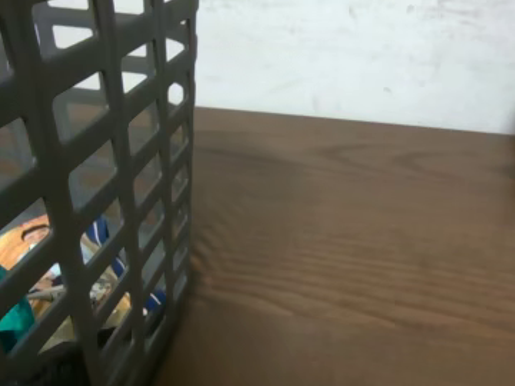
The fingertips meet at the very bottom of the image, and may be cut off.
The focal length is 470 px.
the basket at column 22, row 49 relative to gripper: Left by 6.4 centimeters, up by 5.8 centimeters, forward by 4.0 centimeters
